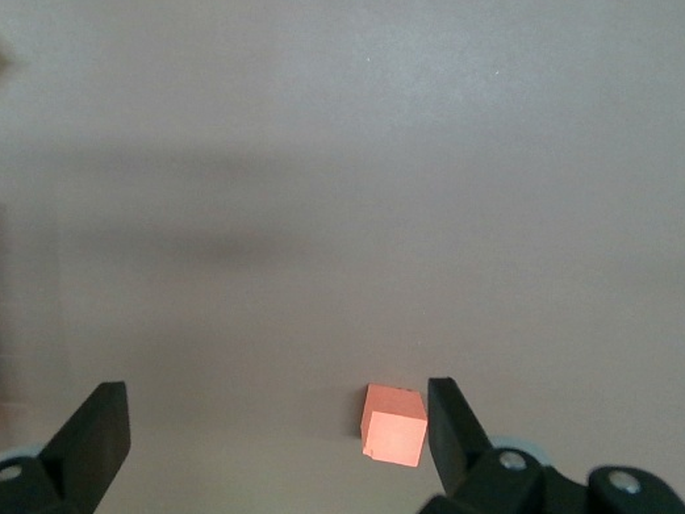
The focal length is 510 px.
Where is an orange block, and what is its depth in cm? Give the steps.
Location: (393, 427)
Edges: (387, 462), (400, 389)
Size in the image = √((400 − 387)² + (462 − 389)²) = 74 px
Real size ≈ 7.9 cm
Distance = focal length × real size ÷ size in the image = 510 × 7.9 ÷ 74 = 54.4 cm
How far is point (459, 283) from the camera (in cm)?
57.9
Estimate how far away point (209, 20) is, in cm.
53.3
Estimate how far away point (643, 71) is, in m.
0.529
